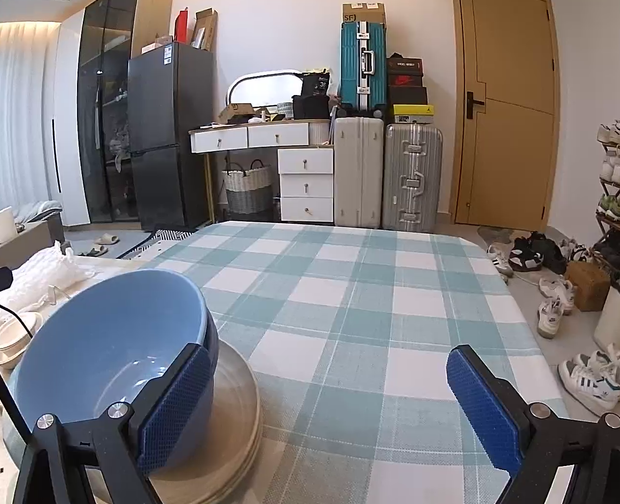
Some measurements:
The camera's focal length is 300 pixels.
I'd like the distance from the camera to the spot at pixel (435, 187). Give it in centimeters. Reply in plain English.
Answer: I'd estimate 188.8 cm.
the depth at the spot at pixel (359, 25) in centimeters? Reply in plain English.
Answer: Looks like 161.3 cm.
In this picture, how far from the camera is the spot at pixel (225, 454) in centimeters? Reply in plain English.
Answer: It's about 20.4 cm away.
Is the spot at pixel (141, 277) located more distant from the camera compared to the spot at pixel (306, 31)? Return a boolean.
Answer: false
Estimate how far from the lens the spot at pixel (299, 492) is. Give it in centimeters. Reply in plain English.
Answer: The depth is 19.8 cm.
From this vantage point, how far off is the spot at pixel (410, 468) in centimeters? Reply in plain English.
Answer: The spot at pixel (410, 468) sits about 21.0 cm away.
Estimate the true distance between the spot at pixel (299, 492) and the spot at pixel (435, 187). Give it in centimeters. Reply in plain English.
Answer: I get 200.8 cm.
